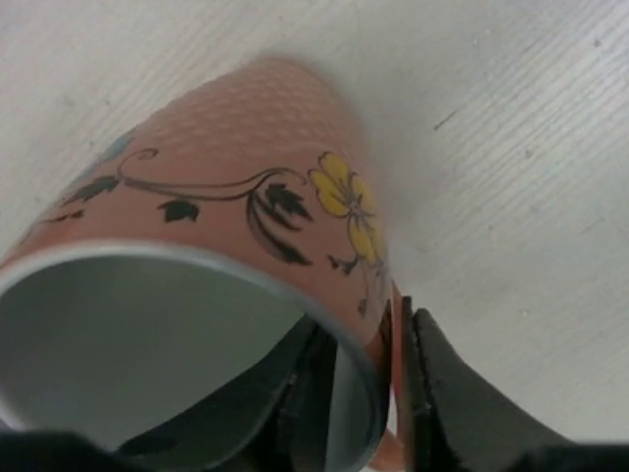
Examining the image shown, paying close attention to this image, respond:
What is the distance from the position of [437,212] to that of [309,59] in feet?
0.217

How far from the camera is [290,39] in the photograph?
0.200m

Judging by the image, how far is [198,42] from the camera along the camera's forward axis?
0.205 metres

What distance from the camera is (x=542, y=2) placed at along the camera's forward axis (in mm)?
184

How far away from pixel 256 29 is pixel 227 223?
0.112 meters

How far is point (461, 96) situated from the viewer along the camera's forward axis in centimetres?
19.9

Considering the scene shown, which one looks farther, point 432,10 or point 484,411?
point 432,10

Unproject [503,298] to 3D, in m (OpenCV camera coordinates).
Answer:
(0.069, 0.023, 0.224)

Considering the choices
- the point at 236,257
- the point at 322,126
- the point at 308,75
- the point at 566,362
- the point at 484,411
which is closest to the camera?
the point at 484,411

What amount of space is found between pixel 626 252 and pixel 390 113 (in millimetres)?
97

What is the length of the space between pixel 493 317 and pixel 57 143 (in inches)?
6.48

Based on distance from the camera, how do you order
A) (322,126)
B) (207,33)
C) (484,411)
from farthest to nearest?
(207,33), (322,126), (484,411)

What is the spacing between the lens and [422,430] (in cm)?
7.4

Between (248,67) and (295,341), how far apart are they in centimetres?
10.5

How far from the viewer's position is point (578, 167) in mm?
202

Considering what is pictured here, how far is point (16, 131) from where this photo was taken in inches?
8.89

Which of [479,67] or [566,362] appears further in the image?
[566,362]

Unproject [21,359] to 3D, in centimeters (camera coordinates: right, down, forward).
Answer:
(-5.7, 2.4, 13.2)

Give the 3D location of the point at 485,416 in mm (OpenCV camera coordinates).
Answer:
(21, 22, 75)

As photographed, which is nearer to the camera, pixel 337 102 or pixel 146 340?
pixel 146 340

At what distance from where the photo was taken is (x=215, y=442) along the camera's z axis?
0.071m

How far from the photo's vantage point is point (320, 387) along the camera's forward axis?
0.356 ft

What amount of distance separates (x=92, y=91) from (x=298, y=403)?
0.162 m
